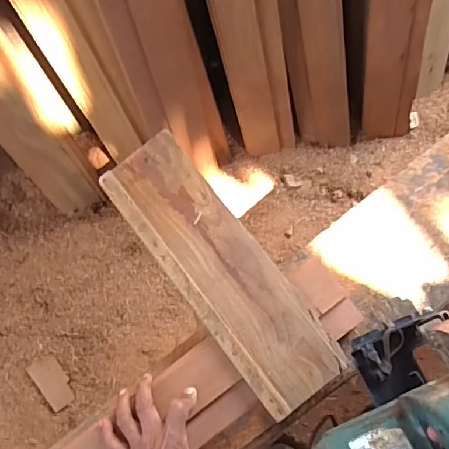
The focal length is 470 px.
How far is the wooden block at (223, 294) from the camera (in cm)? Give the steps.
Edge pixels: (134, 151), (315, 394)
Real span ≈ 39.5 cm
Span in pixels = sqrt((315 - 134)^2 + (394 - 151)^2) = 303 px
Distance = focal length * real span / span in pixels = 470 * 39.5 / 303 = 61.3 cm
